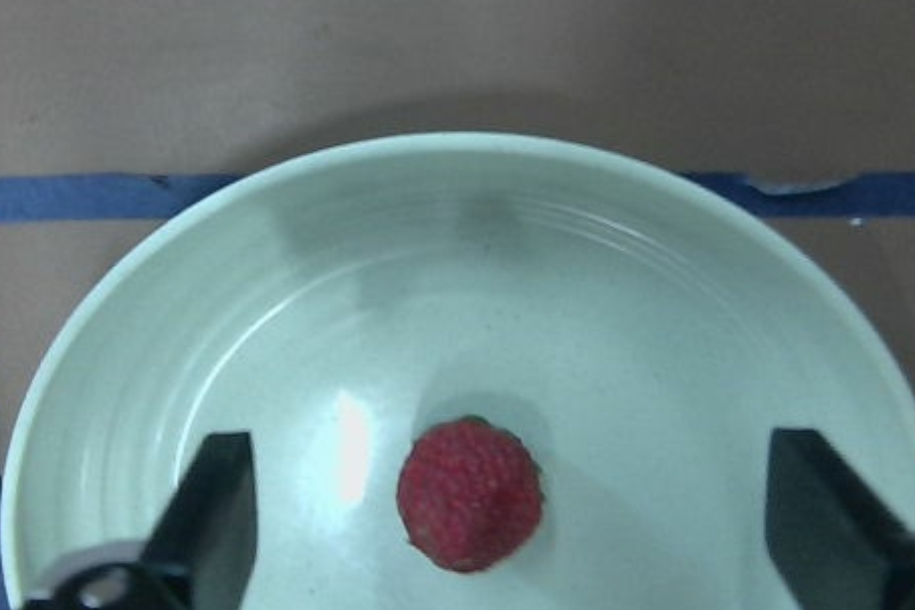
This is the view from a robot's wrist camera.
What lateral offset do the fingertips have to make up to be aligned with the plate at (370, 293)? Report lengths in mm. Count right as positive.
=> -28
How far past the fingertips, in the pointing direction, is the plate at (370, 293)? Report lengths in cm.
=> 4
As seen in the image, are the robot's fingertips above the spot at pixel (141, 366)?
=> no
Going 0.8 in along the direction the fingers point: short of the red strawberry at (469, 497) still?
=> yes
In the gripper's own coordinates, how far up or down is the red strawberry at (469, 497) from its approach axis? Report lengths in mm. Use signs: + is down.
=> 25
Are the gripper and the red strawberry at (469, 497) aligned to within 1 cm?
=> no
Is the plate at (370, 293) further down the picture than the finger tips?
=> no
